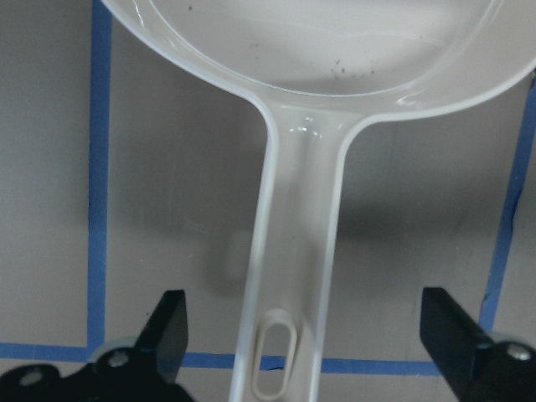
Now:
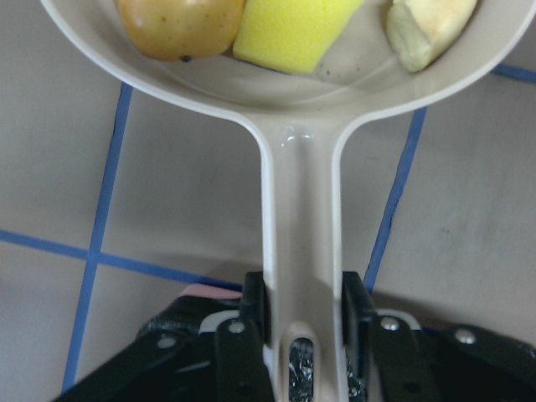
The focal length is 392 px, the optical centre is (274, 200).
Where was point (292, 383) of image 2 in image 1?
out of view
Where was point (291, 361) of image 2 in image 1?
out of view
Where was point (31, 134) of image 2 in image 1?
out of view
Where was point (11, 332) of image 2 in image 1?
out of view
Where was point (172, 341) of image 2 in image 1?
on the gripper
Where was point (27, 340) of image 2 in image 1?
out of view
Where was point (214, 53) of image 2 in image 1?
out of view
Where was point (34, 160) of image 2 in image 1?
out of view
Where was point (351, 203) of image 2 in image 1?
out of view
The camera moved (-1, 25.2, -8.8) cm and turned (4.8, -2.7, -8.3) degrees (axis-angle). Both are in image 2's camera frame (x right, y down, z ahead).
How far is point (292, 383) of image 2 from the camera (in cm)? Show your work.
Same point in image 1: out of view, so can't triangulate
Estimated depth ≈ 14.5 cm
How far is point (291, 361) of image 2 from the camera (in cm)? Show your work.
Same point in image 1: out of view, so can't triangulate
Estimated depth ≈ 14.4 cm
